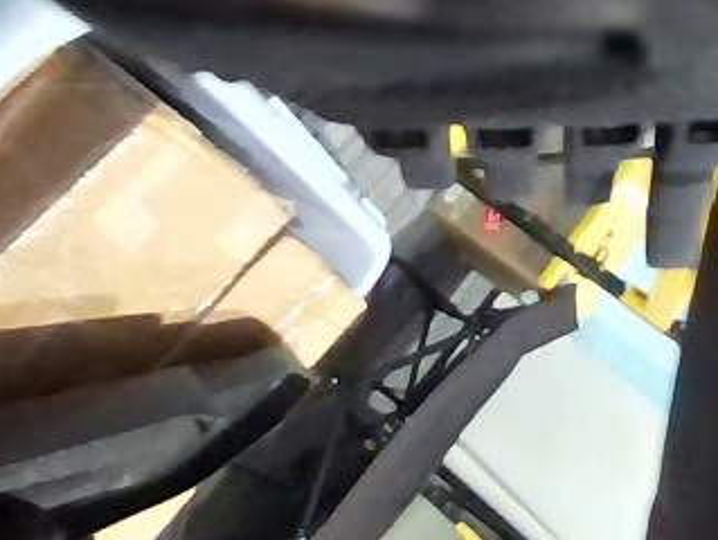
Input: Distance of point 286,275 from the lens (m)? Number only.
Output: 0.529
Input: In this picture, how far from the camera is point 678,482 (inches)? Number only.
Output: 2.2
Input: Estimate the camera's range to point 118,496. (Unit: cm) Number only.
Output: 49.9
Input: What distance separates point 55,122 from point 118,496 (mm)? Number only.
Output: 257
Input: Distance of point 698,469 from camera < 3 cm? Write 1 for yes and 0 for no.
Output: 0
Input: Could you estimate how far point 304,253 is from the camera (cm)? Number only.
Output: 52.8
